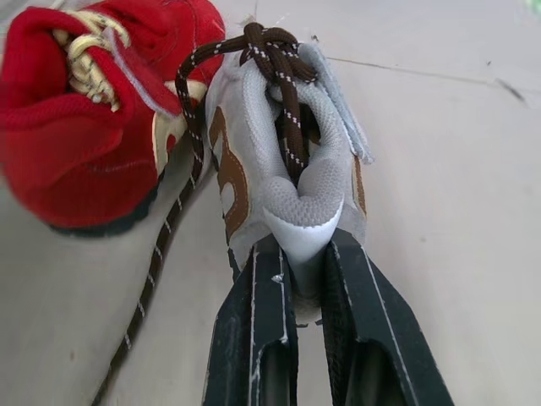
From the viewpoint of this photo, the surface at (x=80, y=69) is 11.5cm away.
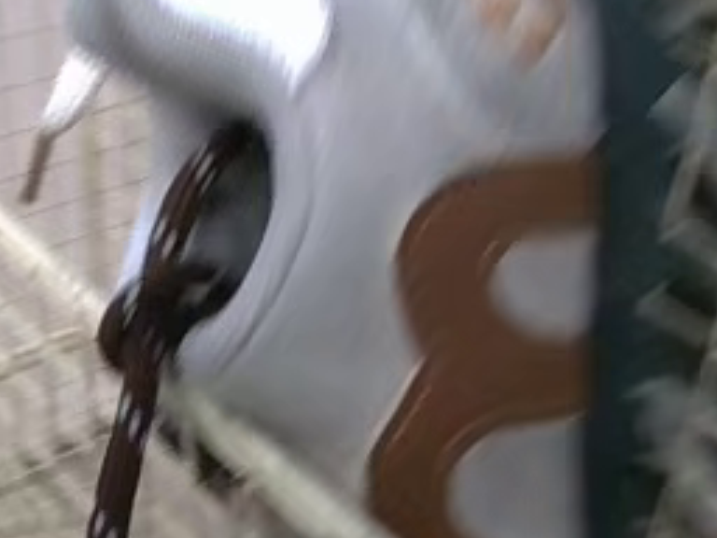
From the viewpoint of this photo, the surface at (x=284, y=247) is 11.2cm away.
